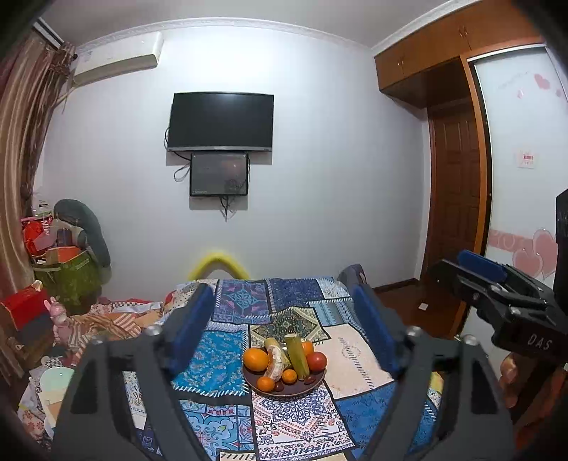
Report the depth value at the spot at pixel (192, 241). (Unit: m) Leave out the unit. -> 1.5
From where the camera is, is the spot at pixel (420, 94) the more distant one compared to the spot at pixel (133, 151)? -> yes
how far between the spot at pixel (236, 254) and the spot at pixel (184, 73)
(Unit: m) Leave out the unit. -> 1.5
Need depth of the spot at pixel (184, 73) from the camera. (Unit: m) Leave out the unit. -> 1.2
